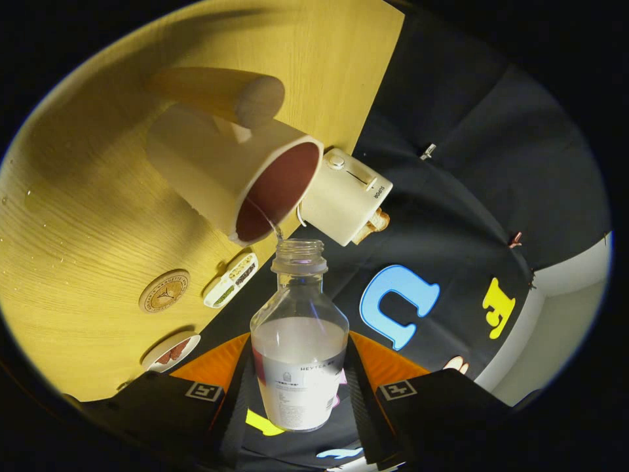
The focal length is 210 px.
[request] How distant is the coaster at <164, 291> from the bottle at <299, 341>?
[reply] 213 mm
[request] How far from the camera would you say the spot at pixel <187, 169> is?
[reply] 88 mm
[request] Estimate how far from the lens the toaster at <346, 196> is.
[reply] 399 mm
